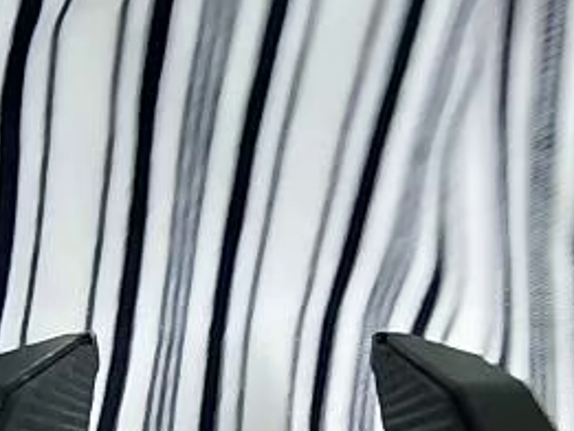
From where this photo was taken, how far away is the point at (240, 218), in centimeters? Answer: 13.4 centimetres
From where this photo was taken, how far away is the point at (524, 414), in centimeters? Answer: 6.8 centimetres
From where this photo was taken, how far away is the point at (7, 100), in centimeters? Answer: 12.7 centimetres
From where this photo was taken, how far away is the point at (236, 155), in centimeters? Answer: 13.4 centimetres
